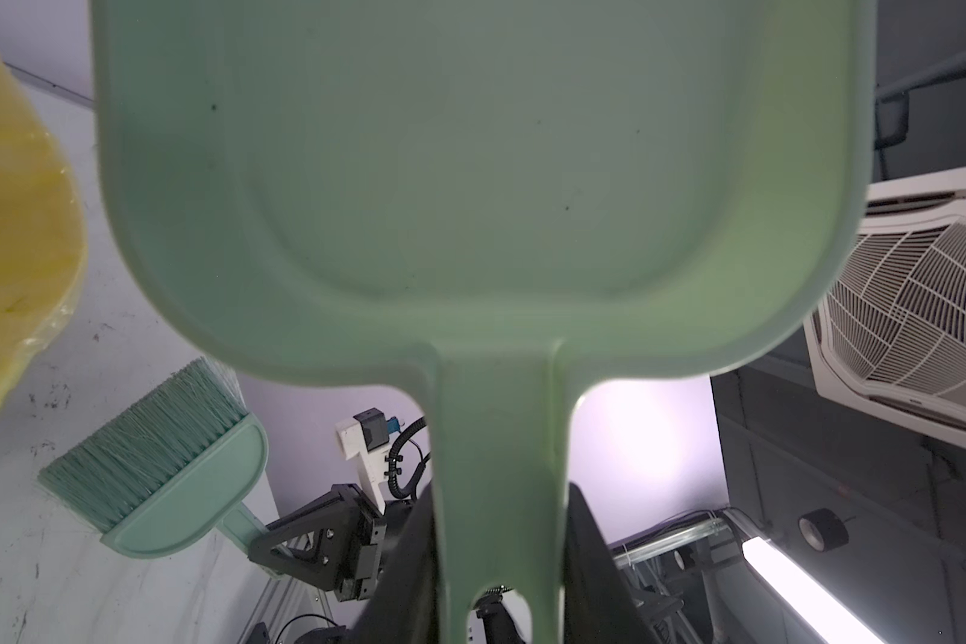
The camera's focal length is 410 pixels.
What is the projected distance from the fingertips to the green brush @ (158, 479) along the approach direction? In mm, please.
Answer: roughly 162 millimeters
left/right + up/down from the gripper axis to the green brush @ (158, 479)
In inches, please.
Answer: left 10.6 inches / down 7.5 inches
